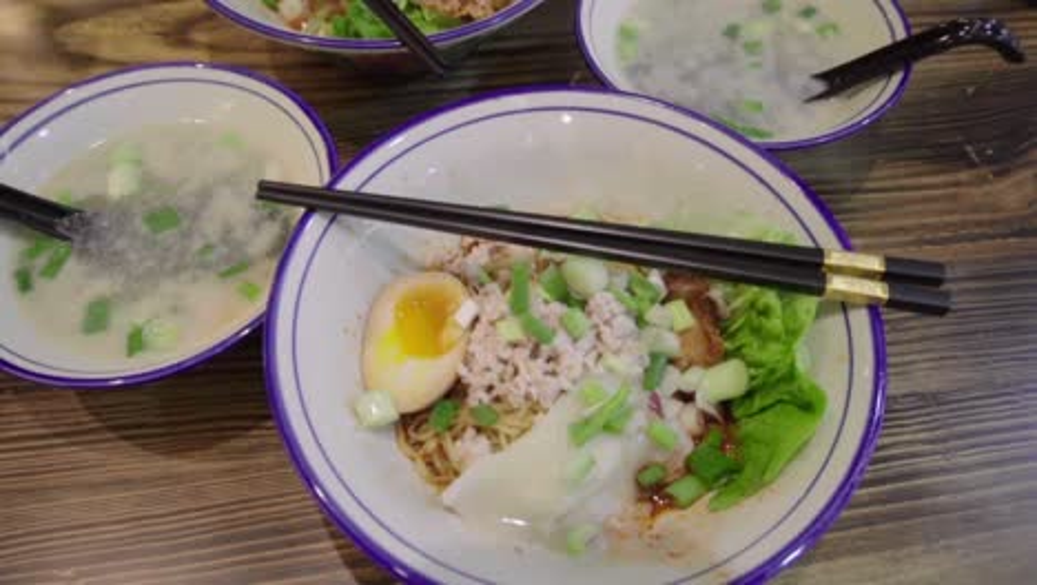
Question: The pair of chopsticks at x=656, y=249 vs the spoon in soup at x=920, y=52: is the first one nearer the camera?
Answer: yes

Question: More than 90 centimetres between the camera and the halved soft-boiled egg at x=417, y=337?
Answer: no

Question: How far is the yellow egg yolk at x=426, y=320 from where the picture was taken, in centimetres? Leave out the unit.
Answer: 37.6

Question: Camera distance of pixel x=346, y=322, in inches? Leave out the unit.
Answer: 14.7

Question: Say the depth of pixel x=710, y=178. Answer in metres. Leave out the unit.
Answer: 0.380

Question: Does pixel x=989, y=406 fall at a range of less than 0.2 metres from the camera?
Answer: no

